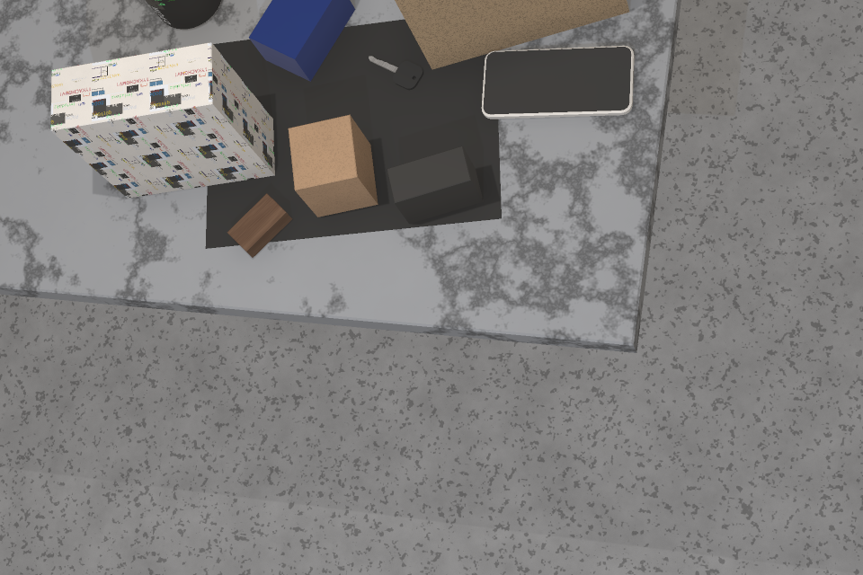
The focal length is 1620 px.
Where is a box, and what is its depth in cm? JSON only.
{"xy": [333, 166], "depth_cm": 150.5}
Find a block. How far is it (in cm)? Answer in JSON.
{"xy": [260, 225], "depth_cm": 156.5}
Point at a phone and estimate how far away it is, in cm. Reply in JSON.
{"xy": [558, 83], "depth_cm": 155.1}
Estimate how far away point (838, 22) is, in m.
2.267
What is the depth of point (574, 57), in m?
1.555
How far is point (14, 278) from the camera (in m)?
1.634
